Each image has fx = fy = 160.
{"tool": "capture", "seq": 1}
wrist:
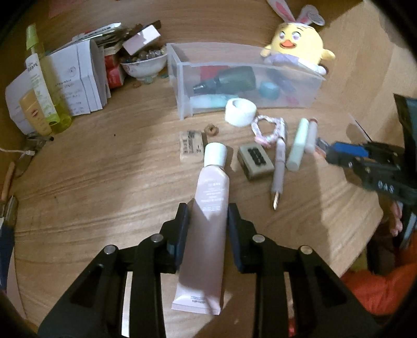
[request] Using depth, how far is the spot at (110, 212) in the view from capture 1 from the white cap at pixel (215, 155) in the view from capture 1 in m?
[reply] 0.112 m
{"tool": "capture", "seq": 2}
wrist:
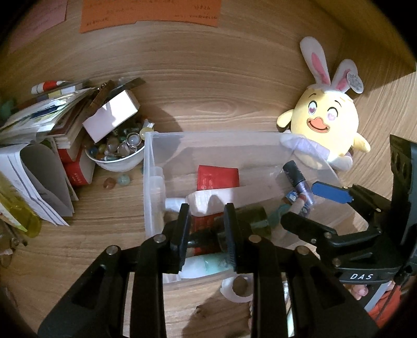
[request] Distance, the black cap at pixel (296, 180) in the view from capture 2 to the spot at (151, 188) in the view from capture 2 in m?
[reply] 0.228 m
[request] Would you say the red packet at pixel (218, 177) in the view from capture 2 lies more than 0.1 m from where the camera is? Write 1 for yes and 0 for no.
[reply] 1
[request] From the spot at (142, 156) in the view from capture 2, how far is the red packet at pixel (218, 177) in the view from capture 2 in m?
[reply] 0.107 m
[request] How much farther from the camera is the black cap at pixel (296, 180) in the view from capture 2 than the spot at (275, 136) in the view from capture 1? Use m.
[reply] 0.078 m
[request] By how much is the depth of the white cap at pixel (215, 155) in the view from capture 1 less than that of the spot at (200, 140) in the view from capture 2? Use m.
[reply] 0.052 m
